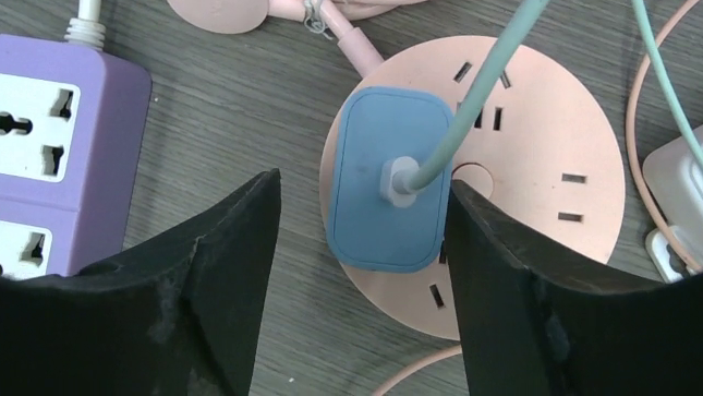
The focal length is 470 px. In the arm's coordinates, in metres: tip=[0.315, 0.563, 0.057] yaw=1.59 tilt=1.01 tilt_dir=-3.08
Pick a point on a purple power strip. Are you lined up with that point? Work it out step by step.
Purple power strip: pixel (45, 158)
Spot straight below the gripper: (360, 188)
Offset right in the picture: about -0.109 m
Offset up in the picture: about 0.010 m
Picture right, in the arm's axes = (cos(yaw), sin(yaw)) = (cos(1.59), sin(1.59)) = (-0.019, 1.000)
Picture up, in the arm's axes = (-sin(yaw), cos(yaw)) = (-1.000, -0.019)
Move = offset right * picture right + offset up * picture up = -0.109 * (-0.019, 1.000) + 0.010 * (-1.000, -0.019) = (-0.008, -0.109) m
Goal = tip + move = (0.315, 0.563) + (-0.008, -0.109) = (0.307, 0.454) m
Length of the move = sqrt((-0.008)^2 + (-0.109)^2) = 0.109 m
Lined up (within 0.02 m)? 0.109 >= 0.02, so no
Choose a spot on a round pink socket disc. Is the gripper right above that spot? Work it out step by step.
Round pink socket disc: pixel (538, 155)
Spot straight below the gripper: (360, 188)
Offset right in the picture: about 0.057 m
Offset up in the picture: about 0.011 m
Picture right, in the arm's axes = (cos(yaw), sin(yaw)) = (cos(1.59), sin(1.59)) = (-0.019, 1.000)
Picture up, in the arm's axes = (-sin(yaw), cos(yaw)) = (-1.000, -0.019)
Move = offset right * picture right + offset up * picture up = 0.057 * (-0.019, 1.000) + 0.011 * (-1.000, -0.019) = (-0.012, 0.057) m
Goal = tip + move = (0.315, 0.563) + (-0.012, 0.057) = (0.303, 0.620) m
Length of the move = sqrt((-0.012)^2 + 0.057^2) = 0.058 m
Lined up (within 0.02 m)? 0.058 >= 0.02, so no
